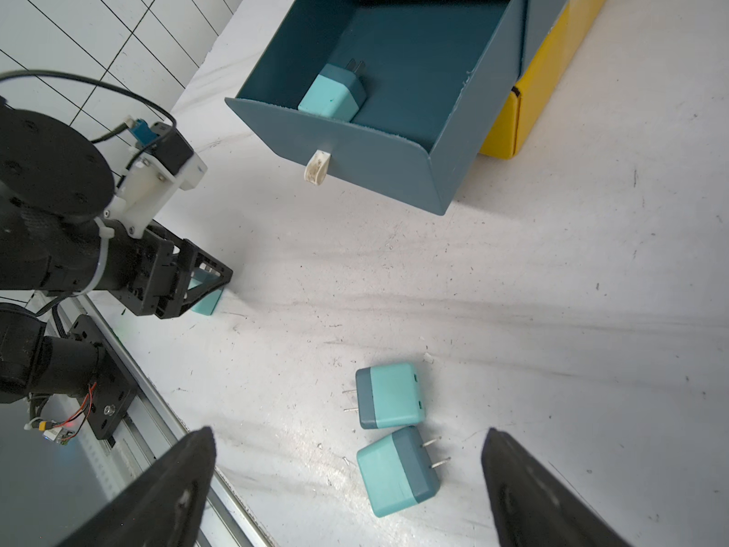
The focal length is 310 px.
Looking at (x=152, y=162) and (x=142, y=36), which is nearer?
(x=152, y=162)

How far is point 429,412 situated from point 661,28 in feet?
1.19

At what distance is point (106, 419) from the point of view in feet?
1.15

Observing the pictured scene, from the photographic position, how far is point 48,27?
0.45 meters

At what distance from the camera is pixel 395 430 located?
0.24 meters

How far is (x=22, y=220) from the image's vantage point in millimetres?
169

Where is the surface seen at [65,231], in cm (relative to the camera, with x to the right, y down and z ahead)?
(-19.1, -2.5, 18.5)

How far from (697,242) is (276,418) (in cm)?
34.5

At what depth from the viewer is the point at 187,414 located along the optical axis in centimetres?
32.3

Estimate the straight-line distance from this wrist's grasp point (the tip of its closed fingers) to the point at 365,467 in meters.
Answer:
0.15

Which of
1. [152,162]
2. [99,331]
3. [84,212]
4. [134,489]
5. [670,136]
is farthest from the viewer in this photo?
[99,331]

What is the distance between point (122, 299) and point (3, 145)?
0.443 feet

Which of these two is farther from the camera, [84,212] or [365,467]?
[365,467]

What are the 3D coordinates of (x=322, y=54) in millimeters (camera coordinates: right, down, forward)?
(-40, -191, 284)

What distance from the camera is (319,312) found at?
0.31 meters

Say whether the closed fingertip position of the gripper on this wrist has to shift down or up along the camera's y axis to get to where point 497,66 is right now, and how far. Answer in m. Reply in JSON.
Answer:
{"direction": "up", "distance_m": 0.160}

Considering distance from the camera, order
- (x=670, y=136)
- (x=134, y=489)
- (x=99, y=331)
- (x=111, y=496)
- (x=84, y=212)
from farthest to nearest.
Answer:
(x=99, y=331)
(x=111, y=496)
(x=670, y=136)
(x=84, y=212)
(x=134, y=489)

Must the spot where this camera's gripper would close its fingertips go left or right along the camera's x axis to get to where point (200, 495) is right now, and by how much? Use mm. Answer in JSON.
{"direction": "left", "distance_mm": 42}

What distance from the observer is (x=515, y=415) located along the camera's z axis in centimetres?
21.9

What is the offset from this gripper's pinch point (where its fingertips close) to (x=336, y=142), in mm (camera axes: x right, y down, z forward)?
(-14, -128, 99)

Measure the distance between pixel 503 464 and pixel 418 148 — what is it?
0.12 meters

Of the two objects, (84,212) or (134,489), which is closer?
(134,489)

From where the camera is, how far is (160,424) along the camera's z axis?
1.090ft

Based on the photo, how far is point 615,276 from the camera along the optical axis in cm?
22.7

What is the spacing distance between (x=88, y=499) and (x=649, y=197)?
0.61m

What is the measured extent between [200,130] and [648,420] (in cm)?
65.0

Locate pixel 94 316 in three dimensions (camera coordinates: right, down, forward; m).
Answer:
(-0.412, 0.060, 0.442)
